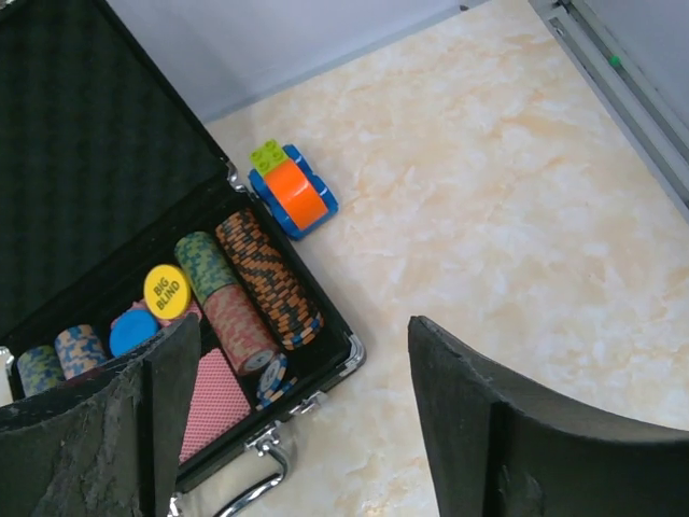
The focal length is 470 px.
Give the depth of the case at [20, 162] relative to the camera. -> 37.0 cm
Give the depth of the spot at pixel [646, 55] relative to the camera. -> 44.3 cm
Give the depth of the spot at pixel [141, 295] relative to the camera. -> 43.9 cm
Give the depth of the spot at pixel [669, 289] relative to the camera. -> 35.3 cm
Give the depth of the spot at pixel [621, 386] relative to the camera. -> 33.5 cm
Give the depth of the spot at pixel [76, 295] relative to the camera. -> 43.7 cm
